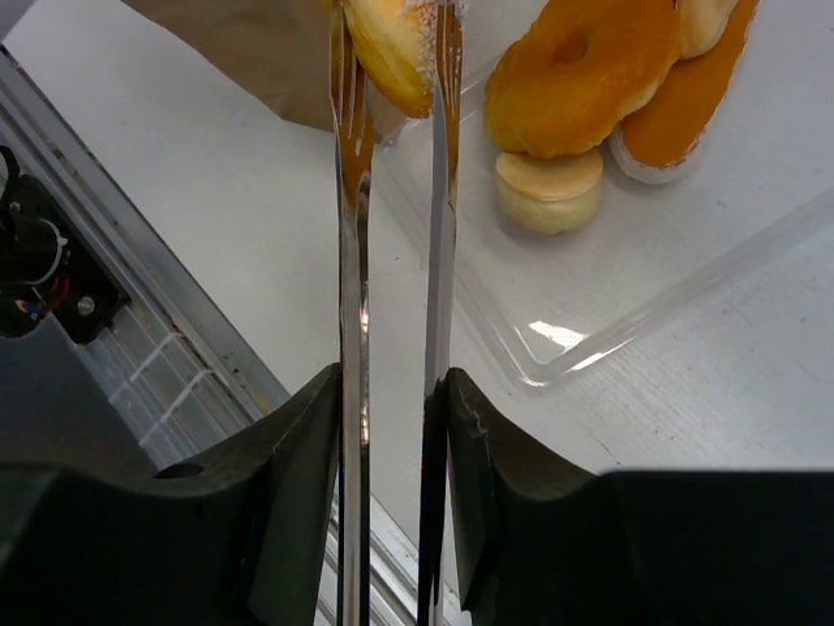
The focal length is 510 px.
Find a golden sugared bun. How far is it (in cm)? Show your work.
Pixel: (387, 46)
Opposite edges: (359, 58), (434, 58)
Span in the image = 434 - 359 = 75 px
Actual span: about 2.4 cm
Depth = focal length * actual span / span in the image = 510 * 2.4 / 75 = 16.3 cm
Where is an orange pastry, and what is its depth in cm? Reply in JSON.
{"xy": [676, 98], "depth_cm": 33.7}
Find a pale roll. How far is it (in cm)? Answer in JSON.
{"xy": [549, 191], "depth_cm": 33.4}
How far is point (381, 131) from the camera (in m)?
0.42
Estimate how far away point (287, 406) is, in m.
0.11
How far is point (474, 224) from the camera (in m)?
0.41
